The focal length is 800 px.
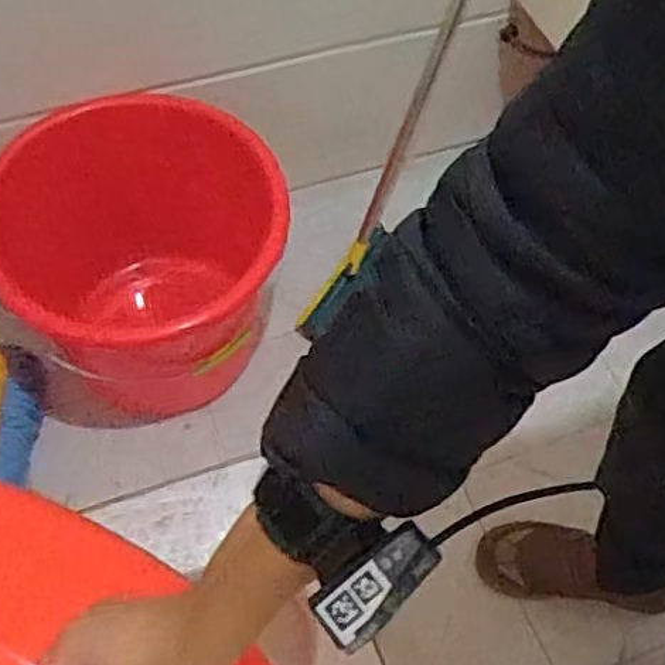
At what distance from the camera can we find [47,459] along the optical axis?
3.534ft

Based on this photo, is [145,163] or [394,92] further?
[394,92]

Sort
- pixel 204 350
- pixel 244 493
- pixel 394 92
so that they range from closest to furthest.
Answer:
1. pixel 204 350
2. pixel 244 493
3. pixel 394 92

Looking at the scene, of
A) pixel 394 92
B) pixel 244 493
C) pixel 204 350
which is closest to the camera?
pixel 204 350

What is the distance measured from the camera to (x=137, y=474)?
1106mm

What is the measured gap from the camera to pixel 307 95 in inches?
46.49

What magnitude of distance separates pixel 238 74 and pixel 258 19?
0.15 m

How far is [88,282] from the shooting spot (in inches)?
47.12

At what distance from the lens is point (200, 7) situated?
43.10 inches

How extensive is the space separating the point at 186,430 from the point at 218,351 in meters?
0.18

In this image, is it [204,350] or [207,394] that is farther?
[207,394]

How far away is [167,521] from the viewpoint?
109.0cm

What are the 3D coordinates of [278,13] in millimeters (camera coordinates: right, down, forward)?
(-80, -470, 1173)

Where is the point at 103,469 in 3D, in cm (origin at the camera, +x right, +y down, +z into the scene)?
(-30.9, 18.5, 109.6)

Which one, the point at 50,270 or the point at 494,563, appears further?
the point at 50,270

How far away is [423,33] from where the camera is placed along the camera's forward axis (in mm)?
1172

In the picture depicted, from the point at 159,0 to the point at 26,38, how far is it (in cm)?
18.6

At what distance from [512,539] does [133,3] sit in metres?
0.86

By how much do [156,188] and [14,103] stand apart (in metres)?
0.21

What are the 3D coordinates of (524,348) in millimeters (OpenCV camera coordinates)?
(94, 8, 395)

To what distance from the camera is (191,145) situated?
103.6 centimetres

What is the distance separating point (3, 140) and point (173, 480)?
19.81 inches

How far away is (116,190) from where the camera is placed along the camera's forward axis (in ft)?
3.54
